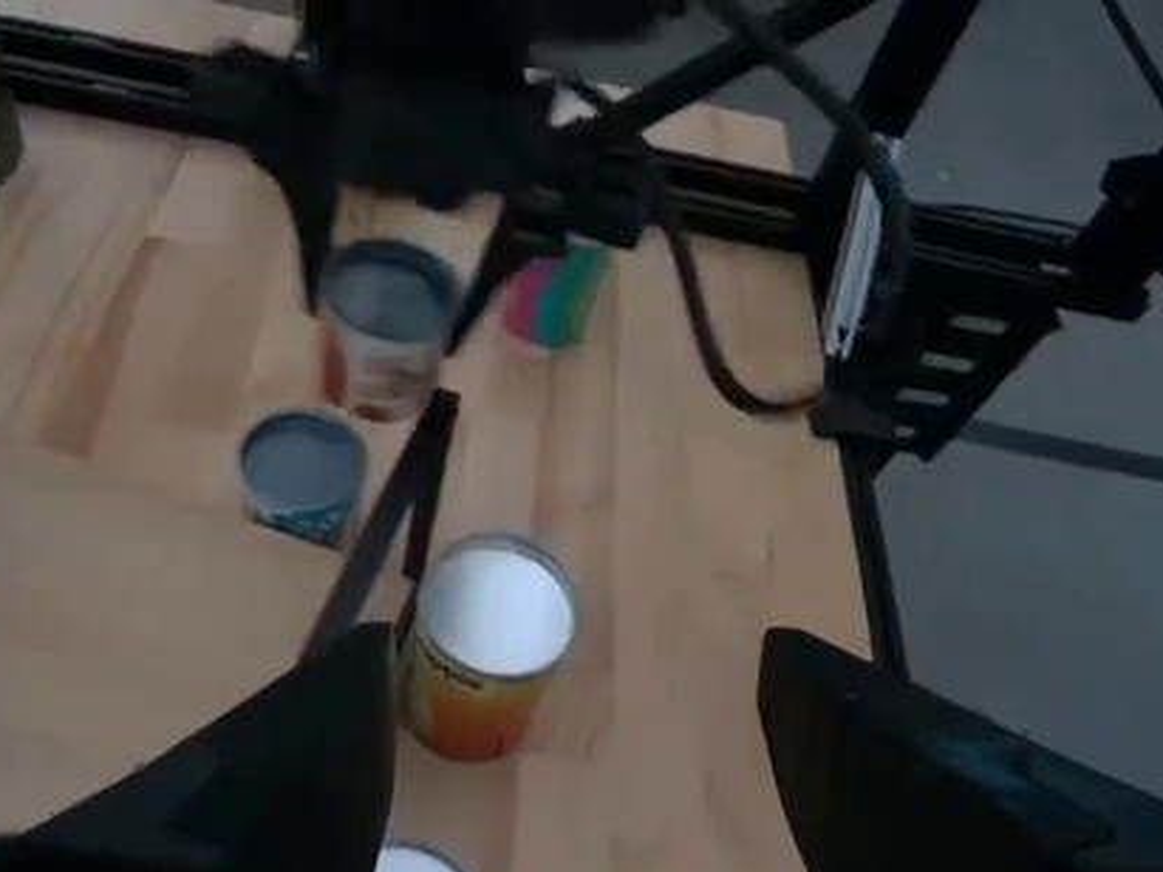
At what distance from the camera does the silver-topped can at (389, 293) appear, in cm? 40.1 centimeters
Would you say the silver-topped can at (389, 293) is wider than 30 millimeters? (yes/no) Yes
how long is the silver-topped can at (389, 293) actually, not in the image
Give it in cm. 8.0 centimeters
